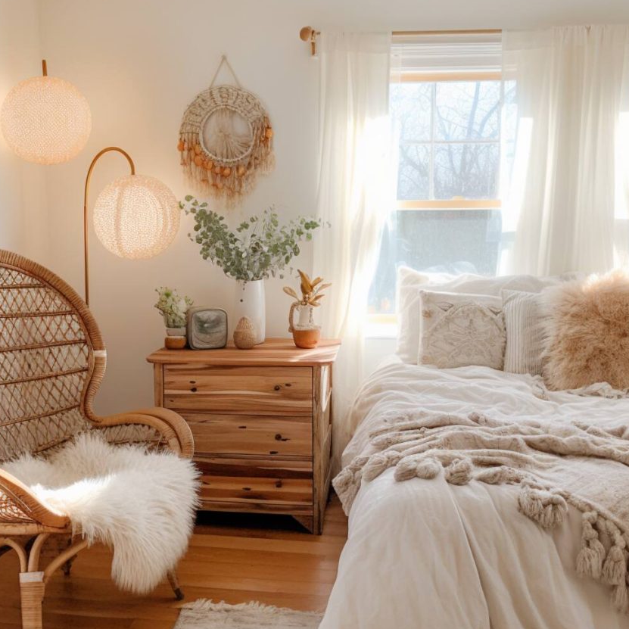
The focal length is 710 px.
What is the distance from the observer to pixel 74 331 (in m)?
2.75

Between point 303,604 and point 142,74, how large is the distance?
8.06ft

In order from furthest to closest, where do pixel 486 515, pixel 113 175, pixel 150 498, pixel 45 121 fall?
pixel 113 175, pixel 45 121, pixel 150 498, pixel 486 515

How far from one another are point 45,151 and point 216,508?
5.35 feet

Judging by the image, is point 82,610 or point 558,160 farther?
point 558,160

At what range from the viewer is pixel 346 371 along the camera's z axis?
3.26 metres

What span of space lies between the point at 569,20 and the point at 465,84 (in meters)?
0.50

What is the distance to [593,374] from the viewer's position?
8.65ft

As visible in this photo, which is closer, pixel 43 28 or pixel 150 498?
pixel 150 498

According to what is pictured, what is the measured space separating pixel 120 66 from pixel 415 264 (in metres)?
1.68

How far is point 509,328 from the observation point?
288 centimetres

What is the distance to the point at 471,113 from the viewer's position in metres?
3.36

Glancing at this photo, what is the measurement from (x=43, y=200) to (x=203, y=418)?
1.38 metres

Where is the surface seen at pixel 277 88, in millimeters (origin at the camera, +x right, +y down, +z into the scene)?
(-172, -1042, 3317)

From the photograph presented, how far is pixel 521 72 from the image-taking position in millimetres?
3149

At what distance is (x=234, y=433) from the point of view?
2.93m

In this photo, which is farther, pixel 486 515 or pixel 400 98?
pixel 400 98

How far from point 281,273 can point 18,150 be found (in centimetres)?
123

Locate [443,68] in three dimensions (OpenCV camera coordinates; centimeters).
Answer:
(59, -112, 329)

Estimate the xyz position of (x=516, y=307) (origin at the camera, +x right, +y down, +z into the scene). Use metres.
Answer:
(0.82, -0.03, 2.89)

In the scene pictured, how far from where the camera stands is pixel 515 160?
3.18 metres

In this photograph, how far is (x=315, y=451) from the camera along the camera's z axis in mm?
2884

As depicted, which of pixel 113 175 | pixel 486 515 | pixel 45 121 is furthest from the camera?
pixel 113 175
